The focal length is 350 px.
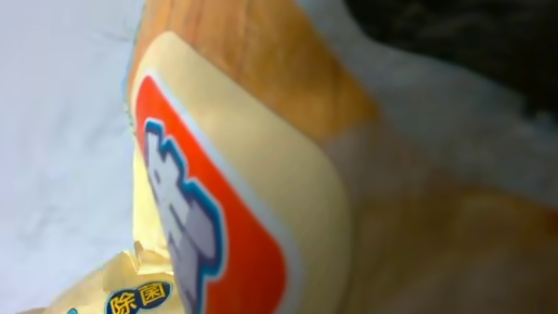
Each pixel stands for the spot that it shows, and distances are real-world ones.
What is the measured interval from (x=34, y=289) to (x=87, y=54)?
0.273m

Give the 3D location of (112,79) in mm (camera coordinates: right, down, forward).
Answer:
(-97, -45, 197)

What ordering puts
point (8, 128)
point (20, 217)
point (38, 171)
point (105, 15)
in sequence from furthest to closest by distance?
1. point (20, 217)
2. point (38, 171)
3. point (8, 128)
4. point (105, 15)

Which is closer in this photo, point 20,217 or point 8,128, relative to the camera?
point 8,128

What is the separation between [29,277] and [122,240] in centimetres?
9.5

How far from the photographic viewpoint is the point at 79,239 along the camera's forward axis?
0.294m

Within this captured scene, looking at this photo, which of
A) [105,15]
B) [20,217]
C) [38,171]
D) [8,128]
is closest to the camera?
[105,15]

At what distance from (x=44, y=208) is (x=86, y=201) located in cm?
2.9

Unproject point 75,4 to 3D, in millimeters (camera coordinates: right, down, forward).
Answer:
(-99, -74, 163)

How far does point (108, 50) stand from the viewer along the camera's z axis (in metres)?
0.184

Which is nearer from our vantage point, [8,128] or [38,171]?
[8,128]

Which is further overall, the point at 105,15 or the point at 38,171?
the point at 38,171

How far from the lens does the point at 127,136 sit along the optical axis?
23.0 cm

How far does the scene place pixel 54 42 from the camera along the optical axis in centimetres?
17.2

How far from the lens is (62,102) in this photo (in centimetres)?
19.7

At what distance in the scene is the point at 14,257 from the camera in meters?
0.284

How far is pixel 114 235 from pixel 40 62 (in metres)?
0.177

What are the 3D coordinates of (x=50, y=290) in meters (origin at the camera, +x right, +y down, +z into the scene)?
(-0.230, 0.135, 0.338)

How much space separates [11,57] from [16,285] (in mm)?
249

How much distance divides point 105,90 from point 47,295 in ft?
0.866

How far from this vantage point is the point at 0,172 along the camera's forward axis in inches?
8.59

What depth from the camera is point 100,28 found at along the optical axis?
175 mm

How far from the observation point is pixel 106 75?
19.4 centimetres
